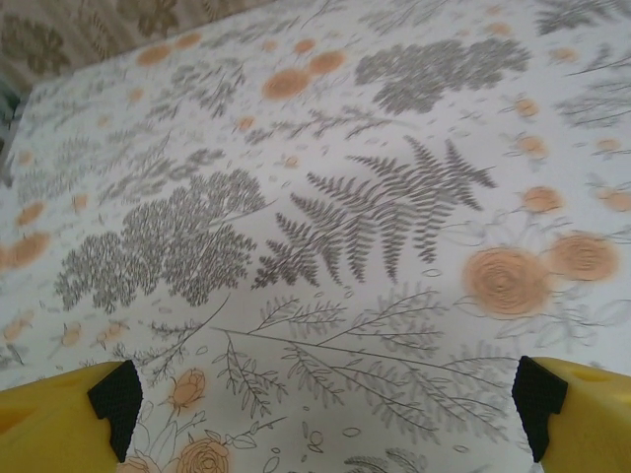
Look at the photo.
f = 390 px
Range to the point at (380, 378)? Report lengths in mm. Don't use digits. One hundred eighty-five millimetres.
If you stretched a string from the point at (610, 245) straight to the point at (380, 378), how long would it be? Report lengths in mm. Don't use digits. One hundred thirty-seven millimetres.
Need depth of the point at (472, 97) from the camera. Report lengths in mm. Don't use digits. Two hundred seventy-four millimetres.
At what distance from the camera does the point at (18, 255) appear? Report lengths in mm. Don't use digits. Two hundred eighty-seven millimetres.
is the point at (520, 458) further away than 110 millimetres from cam Yes.
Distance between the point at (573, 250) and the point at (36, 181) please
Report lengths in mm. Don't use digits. Four hundred seven millimetres.
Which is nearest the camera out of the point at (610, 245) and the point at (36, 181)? The point at (610, 245).
